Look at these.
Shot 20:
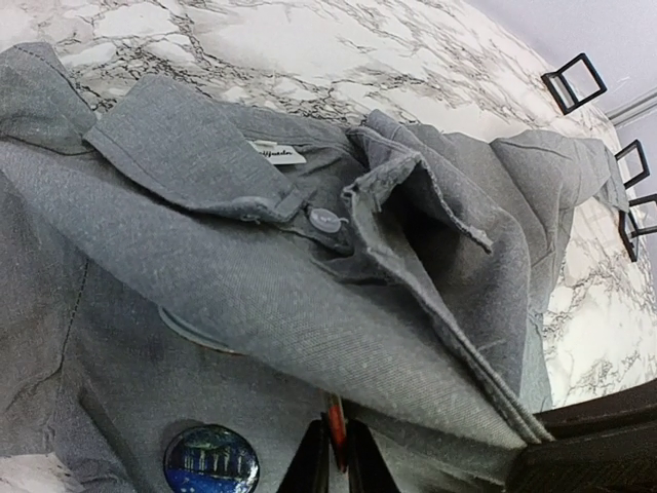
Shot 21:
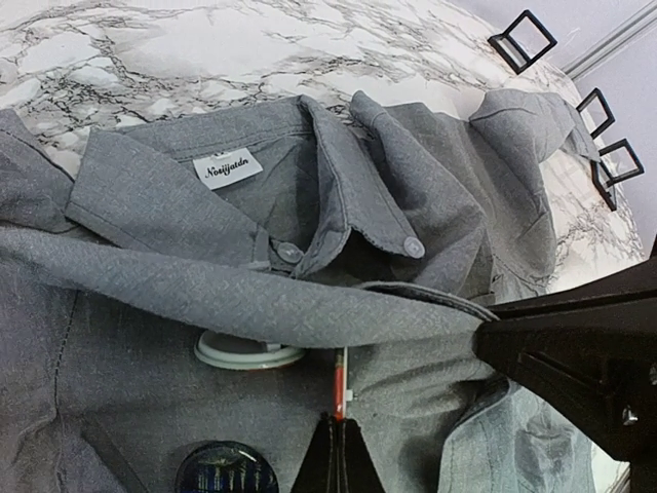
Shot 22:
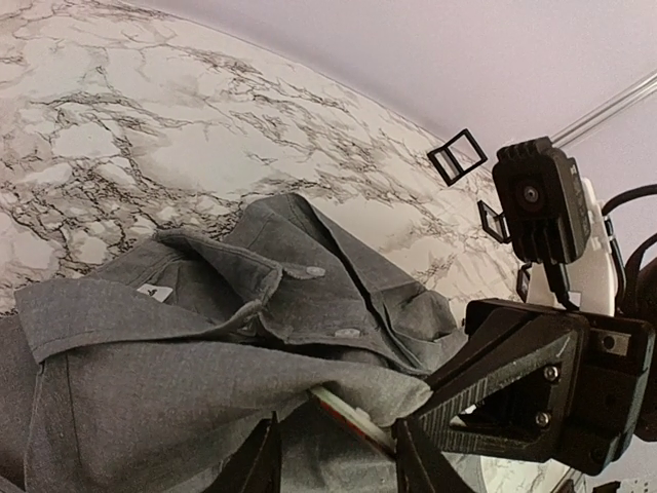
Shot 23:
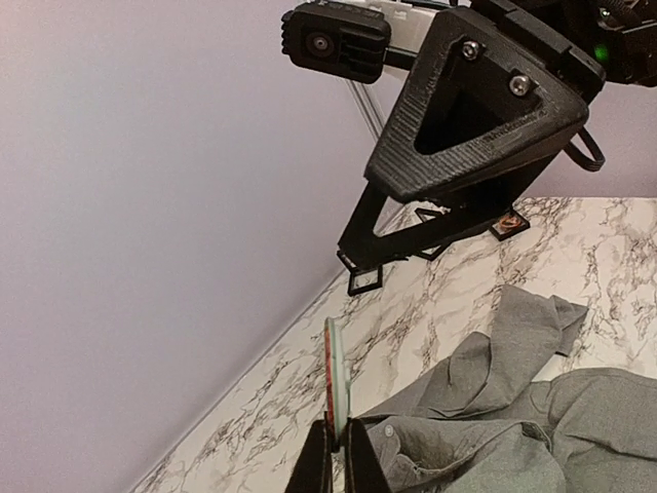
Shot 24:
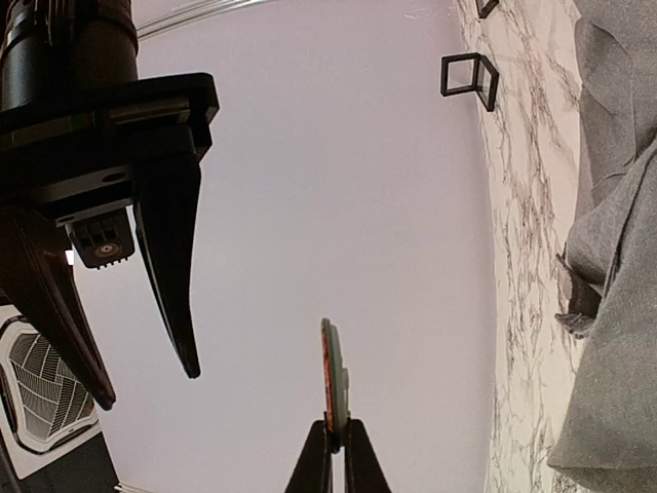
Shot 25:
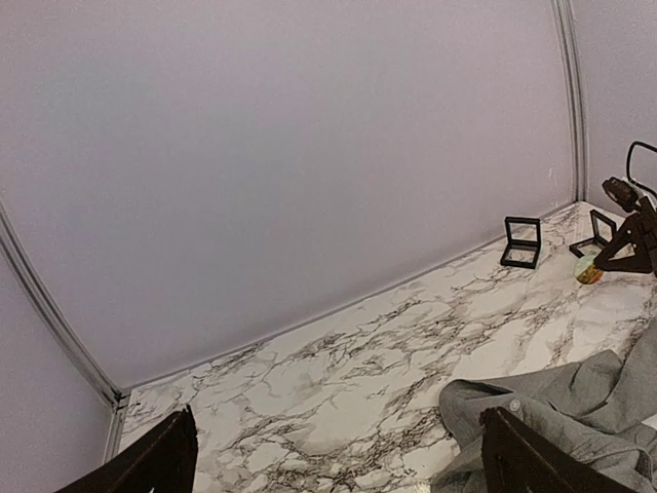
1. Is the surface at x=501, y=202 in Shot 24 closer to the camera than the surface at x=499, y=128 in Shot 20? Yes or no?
No
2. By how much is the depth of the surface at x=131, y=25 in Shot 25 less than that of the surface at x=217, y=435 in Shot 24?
0.275 m
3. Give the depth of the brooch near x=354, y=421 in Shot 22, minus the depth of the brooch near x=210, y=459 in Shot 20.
-0.034 m
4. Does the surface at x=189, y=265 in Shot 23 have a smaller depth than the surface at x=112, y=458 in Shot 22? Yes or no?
No
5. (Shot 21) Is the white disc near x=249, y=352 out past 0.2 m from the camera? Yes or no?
No
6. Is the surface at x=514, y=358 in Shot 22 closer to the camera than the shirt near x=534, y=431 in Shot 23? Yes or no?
Yes
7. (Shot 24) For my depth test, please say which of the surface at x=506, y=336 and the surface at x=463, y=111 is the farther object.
The surface at x=463, y=111
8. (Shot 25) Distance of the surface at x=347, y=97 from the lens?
0.524 m
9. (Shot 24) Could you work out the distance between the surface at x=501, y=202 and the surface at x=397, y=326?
0.277 m
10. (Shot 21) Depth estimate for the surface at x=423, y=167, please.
0.195 m
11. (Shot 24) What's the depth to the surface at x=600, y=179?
0.193 m
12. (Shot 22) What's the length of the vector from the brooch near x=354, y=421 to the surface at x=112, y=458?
0.127 m
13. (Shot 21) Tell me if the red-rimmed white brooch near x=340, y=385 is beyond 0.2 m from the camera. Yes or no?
No
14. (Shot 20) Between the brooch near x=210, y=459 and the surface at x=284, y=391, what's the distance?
0.051 m
